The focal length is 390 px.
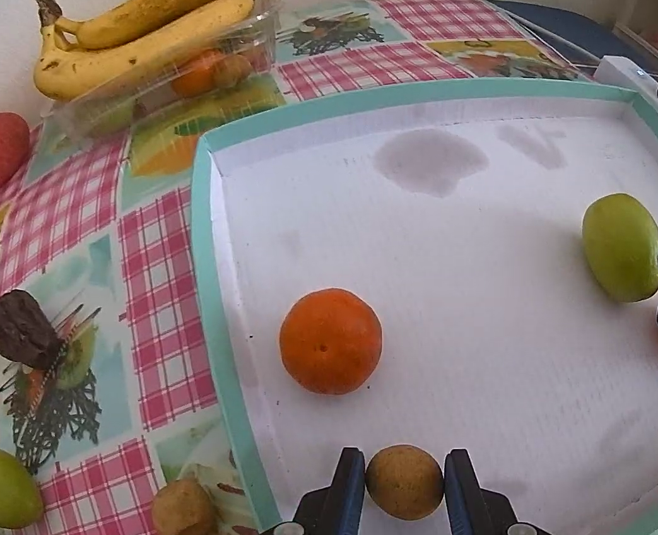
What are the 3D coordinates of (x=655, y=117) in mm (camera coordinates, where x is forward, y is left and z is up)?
(188, -214, 125)

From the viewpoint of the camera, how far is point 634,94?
19.7 cm

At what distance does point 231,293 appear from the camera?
161mm

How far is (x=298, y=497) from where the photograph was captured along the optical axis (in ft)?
0.40

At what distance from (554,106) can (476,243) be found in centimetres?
13.0

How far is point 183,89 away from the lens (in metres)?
0.26

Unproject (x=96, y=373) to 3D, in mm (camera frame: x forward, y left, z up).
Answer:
(161, 117, -43)

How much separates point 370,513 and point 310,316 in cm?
7.3

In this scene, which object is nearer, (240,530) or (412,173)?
(240,530)

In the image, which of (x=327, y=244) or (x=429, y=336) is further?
(x=327, y=244)

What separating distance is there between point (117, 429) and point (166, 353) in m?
0.04

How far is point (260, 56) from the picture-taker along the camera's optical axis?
26.5 cm

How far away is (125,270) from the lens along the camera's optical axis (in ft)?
0.62

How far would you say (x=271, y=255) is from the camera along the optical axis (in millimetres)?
173

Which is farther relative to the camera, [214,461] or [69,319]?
[69,319]

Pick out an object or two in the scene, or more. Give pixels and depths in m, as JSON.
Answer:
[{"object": "green fruit", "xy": [624, 246], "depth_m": 0.128}, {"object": "small brown round fruit", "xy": [404, 481], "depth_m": 0.102}]

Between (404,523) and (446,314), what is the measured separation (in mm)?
84

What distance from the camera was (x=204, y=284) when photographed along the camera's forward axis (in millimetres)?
138
